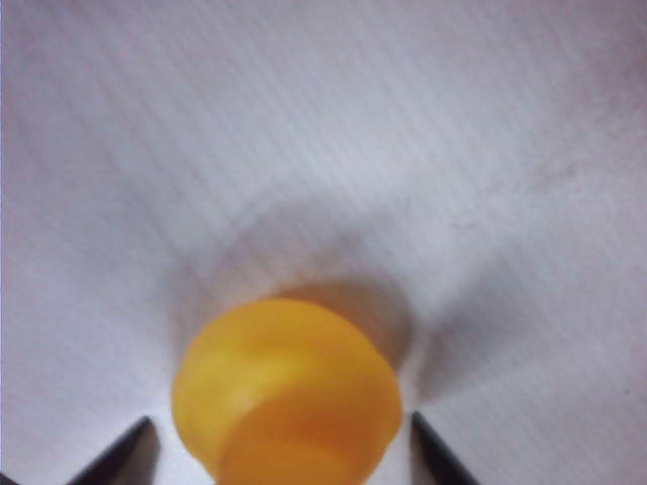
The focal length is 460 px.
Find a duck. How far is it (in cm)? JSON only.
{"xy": [288, 388], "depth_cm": 8.0}
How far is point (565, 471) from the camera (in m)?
0.113
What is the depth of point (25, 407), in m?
0.118
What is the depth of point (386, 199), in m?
0.089
